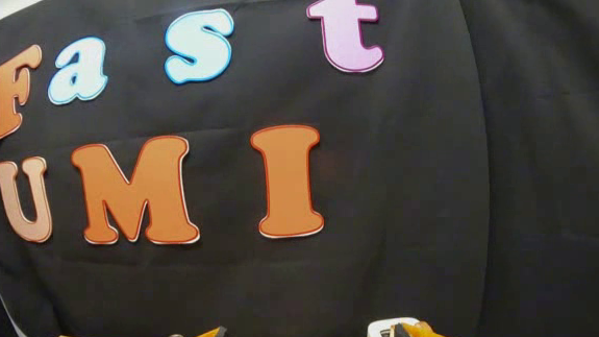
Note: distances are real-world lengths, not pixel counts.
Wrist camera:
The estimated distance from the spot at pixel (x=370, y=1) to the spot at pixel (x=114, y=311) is 51.2 inches.
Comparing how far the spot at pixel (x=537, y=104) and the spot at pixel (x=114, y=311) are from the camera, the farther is the spot at pixel (x=114, y=311).
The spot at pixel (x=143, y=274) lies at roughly 32.7 inches from the camera.
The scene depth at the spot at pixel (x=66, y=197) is 32.2 inches.
